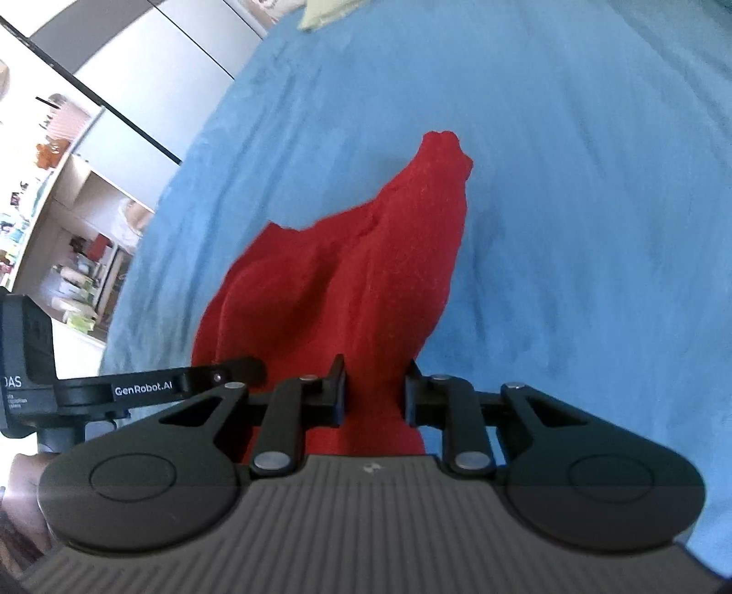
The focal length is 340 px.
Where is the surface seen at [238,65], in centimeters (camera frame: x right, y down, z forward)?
(-49.8, -87.0, 96.8)

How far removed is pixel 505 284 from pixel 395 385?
3.91 inches

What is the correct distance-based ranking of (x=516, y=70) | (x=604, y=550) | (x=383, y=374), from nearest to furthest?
(x=604, y=550) → (x=383, y=374) → (x=516, y=70)

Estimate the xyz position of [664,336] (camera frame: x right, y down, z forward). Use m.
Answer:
(0.143, 0.017, 0.123)

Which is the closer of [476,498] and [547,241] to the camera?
[476,498]

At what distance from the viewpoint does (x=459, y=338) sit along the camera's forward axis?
0.615 ft

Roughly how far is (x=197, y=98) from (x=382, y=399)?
112.5 centimetres

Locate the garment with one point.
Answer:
(366, 283)

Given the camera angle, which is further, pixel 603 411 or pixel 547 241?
pixel 547 241

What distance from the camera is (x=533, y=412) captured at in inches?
2.94

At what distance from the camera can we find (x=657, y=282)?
0.437 feet

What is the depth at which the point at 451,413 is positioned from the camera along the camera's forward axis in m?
0.079

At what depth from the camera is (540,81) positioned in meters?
0.232

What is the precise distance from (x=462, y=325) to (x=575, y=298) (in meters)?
0.066

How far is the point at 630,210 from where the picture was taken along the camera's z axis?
0.505ft

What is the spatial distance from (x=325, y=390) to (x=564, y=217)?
0.170 metres

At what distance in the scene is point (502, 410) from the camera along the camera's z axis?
0.284 feet

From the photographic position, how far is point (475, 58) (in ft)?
0.971
